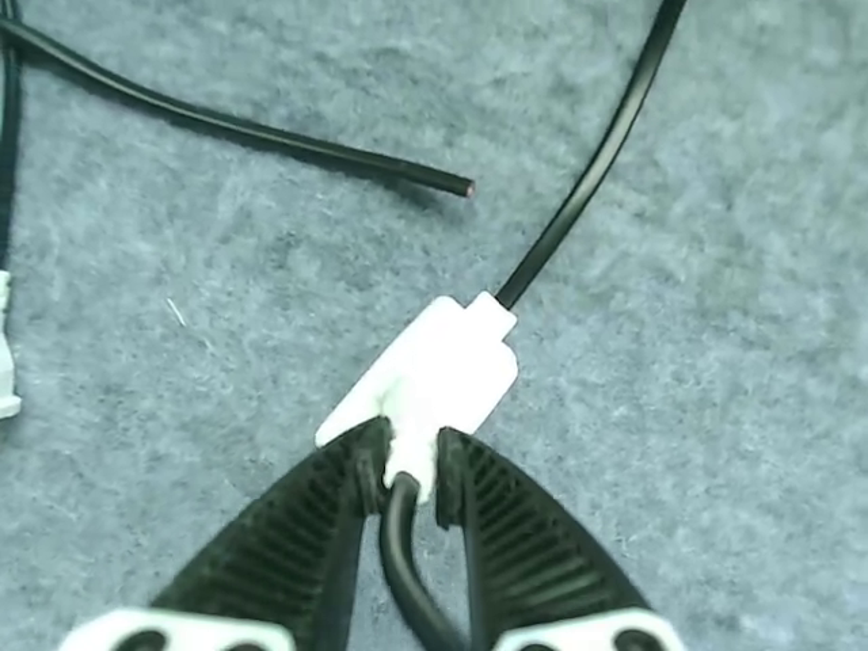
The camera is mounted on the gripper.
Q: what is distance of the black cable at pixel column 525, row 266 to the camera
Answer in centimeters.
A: 15.3 cm
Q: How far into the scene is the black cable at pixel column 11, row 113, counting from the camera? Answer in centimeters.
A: 15.2 cm
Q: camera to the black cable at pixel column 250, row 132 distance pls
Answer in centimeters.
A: 15.0 cm
